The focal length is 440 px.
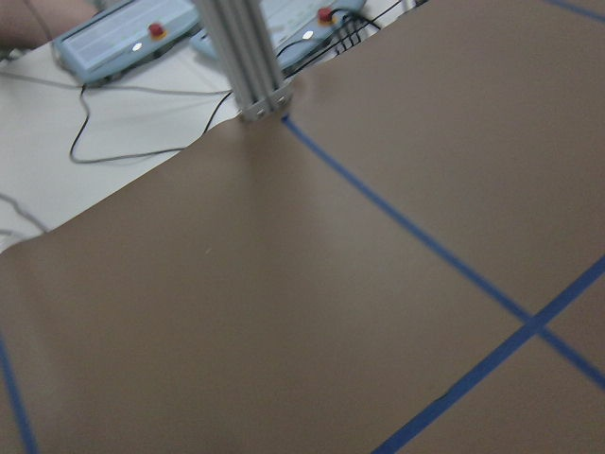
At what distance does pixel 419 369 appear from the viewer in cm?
35.2

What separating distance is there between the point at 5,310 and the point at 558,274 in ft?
1.77

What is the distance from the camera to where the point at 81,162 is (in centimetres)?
65.7

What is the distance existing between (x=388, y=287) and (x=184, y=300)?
196 mm

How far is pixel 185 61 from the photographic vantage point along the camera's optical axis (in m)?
0.79

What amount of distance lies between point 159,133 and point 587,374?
0.60 m

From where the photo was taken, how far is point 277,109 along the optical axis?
554mm

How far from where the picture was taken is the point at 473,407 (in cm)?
32.9

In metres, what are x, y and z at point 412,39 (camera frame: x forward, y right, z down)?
(0.593, 0.149, -0.257)

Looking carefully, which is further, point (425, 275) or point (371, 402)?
point (425, 275)

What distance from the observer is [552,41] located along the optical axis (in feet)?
1.78

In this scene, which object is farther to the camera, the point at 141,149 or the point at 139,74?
the point at 139,74

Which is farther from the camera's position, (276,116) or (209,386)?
(276,116)

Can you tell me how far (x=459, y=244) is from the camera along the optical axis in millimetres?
406

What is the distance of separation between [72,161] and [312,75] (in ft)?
1.27

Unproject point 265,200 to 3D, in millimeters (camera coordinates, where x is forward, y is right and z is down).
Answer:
(478, -41, -31)

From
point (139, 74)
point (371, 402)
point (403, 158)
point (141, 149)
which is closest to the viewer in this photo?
point (371, 402)

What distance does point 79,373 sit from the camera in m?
0.40

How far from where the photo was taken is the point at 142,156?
623 mm

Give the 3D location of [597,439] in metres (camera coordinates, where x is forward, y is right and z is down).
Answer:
(0.303, 0.206, 0.147)

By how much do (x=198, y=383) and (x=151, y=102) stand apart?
534 mm

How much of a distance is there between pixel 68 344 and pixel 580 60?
25.24 inches

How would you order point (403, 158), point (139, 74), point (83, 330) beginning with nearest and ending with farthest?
1. point (83, 330)
2. point (403, 158)
3. point (139, 74)
